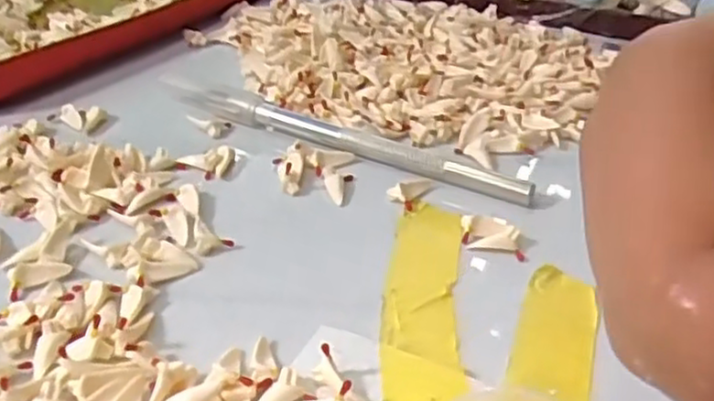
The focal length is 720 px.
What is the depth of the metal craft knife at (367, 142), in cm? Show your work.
Edge pixels: (162, 81), (532, 201)
True size across the line of sight ≈ 13.8 cm
Size in the image = √((532 − 162)² + (201 − 81)²) = 389 px
Depth = focal length × true size ÷ size in the image = 720 × 13.8 ÷ 389 = 25.5 cm
